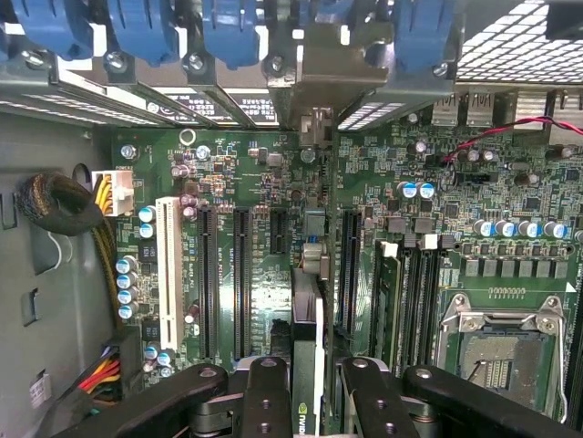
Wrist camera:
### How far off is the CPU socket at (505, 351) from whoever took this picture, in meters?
~0.215 m

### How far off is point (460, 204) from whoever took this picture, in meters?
~0.203 m

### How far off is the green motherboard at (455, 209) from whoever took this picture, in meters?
~0.203 m

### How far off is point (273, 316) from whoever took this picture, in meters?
~0.213 m

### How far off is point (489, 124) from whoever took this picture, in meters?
~0.181 m

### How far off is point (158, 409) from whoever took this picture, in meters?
~0.082 m

